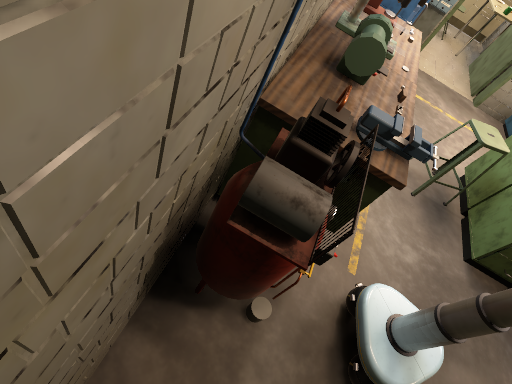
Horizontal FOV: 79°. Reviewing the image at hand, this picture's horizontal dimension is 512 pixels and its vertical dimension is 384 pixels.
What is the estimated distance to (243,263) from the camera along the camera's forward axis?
3.483 feet

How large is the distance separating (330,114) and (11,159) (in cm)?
77.1

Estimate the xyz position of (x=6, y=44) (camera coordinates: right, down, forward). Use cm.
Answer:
(-13.3, -7.9, 16.5)

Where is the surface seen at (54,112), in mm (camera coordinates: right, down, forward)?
(-148, -58, 227)

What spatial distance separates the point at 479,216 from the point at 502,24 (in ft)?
17.298

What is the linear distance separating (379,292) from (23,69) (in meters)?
1.775

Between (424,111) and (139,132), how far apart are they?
3.899m

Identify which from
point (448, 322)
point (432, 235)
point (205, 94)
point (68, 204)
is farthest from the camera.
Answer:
point (432, 235)

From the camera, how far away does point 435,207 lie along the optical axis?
2.659 metres

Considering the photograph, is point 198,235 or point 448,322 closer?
point 448,322

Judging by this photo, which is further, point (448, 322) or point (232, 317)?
point (232, 317)

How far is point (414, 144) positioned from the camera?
1249 millimetres

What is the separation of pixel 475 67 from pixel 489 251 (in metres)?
3.772

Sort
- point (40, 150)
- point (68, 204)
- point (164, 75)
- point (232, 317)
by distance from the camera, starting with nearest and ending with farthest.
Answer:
point (40, 150) → point (68, 204) → point (164, 75) → point (232, 317)

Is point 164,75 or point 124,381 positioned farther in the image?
point 124,381

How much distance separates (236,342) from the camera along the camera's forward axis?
1512 mm

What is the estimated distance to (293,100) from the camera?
1311 mm

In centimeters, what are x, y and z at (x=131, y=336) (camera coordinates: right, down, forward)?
(-55.1, 64.0, 137.3)

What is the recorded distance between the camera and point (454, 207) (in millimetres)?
2757

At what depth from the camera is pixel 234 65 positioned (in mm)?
651

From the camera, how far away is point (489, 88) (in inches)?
159.08

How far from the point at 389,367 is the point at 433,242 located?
130.0 cm

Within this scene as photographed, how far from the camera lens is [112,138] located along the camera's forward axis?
329 millimetres
